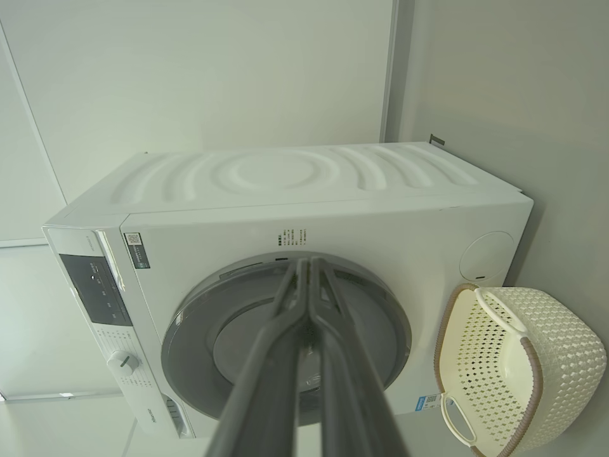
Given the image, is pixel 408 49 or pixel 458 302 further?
pixel 408 49

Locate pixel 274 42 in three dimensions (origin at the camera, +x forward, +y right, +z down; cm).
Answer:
(90.6, -9.1, -54.5)

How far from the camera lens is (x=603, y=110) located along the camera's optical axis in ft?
1.359

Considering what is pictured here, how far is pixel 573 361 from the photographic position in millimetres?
410

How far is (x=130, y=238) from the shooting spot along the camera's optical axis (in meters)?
0.454

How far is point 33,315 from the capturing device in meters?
1.250

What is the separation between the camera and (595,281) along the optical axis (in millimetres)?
444

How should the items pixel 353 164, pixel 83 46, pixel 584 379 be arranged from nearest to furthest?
pixel 584 379, pixel 353 164, pixel 83 46

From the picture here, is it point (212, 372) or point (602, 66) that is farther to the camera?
point (212, 372)

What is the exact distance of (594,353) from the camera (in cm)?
42.0

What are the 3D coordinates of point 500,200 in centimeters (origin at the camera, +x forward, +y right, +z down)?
(51.7, 32.9, -4.7)

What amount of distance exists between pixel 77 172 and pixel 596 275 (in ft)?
4.353

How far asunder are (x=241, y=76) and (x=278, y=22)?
0.185m

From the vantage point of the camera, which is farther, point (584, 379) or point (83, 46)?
point (83, 46)

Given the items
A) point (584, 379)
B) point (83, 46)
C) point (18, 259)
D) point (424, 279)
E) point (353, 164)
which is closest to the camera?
point (584, 379)

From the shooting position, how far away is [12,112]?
922 millimetres

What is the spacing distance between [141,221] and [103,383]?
1430 millimetres

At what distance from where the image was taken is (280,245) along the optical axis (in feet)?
1.610

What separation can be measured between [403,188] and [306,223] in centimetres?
20.4

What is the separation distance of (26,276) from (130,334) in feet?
3.183

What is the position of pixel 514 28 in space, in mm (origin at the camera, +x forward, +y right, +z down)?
(563, 395, -377)

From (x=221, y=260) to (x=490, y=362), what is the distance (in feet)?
1.954

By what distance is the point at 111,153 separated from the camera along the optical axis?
0.999 metres
